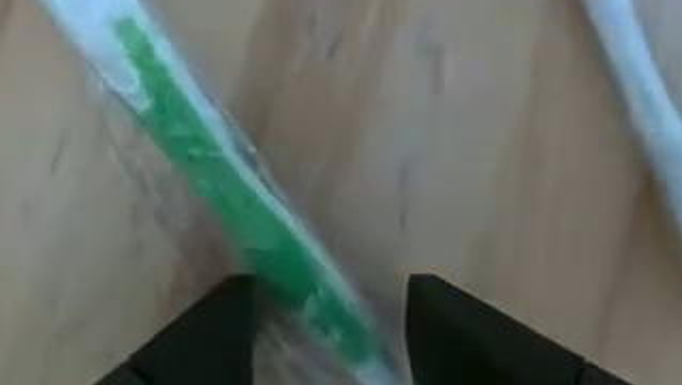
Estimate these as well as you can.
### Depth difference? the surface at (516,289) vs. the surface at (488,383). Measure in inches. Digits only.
1.6

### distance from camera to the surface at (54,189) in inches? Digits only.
4.0

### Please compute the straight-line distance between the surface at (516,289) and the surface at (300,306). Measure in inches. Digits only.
1.4

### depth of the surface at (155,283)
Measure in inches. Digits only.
4.2

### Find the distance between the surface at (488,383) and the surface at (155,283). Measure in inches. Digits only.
2.1

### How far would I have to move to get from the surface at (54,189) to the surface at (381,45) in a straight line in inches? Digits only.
2.2

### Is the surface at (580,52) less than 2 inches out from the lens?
No

